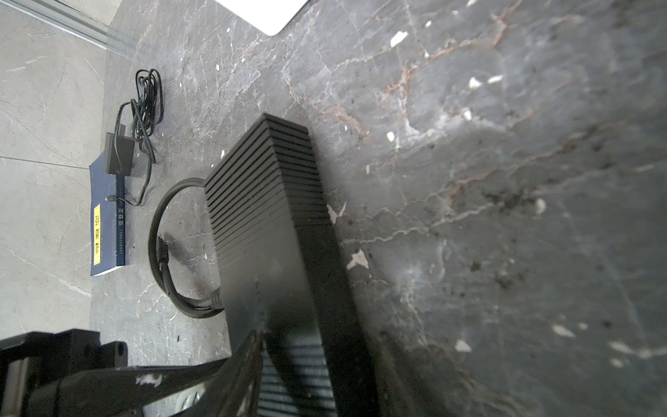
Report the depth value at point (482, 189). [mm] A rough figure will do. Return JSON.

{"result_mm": 78}

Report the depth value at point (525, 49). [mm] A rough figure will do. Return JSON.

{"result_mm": 72}

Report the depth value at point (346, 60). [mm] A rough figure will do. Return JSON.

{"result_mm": 113}

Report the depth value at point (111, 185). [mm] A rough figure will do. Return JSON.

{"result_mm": 352}

